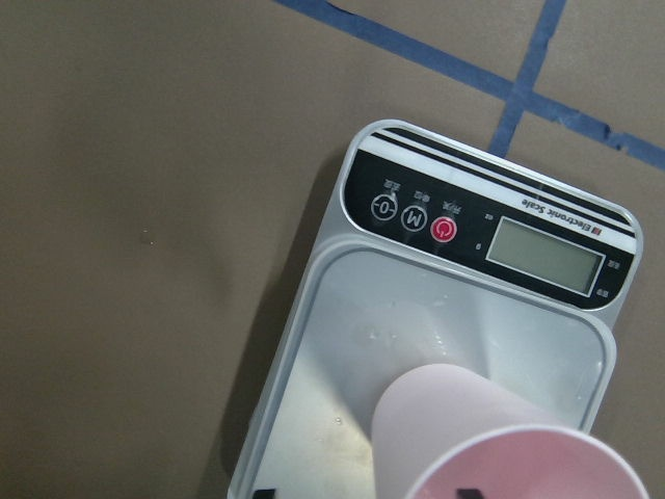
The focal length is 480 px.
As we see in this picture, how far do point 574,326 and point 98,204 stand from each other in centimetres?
22.8

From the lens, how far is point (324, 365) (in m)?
0.217

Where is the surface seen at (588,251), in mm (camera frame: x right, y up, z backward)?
(123, 1, -232)

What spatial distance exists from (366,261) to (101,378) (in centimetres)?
14.2

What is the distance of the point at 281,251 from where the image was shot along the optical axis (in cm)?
23.6

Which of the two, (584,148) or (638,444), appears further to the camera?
(638,444)

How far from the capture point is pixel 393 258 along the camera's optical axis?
215mm

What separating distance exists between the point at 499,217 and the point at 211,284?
0.141m

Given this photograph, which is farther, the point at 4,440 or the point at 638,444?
the point at 638,444

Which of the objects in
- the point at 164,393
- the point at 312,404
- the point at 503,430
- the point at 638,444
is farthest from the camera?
the point at 638,444

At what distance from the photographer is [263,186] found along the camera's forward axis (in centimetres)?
23.2

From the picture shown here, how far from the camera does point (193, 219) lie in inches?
9.11

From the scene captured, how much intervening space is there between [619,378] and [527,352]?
0.076m

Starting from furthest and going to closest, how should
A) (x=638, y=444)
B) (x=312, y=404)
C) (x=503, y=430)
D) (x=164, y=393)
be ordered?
(x=638, y=444) > (x=164, y=393) > (x=312, y=404) > (x=503, y=430)

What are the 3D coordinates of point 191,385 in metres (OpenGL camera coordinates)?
(-0.070, -0.066, -0.240)

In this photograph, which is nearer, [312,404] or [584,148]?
[312,404]

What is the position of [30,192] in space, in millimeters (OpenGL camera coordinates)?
(-141, 28, -224)

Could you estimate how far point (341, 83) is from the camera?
230 millimetres

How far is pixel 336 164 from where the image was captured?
234 millimetres

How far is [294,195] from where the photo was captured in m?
0.234

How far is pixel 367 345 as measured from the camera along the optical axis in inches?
8.56

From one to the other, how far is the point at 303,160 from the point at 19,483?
0.214 m

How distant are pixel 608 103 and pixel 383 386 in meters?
0.179
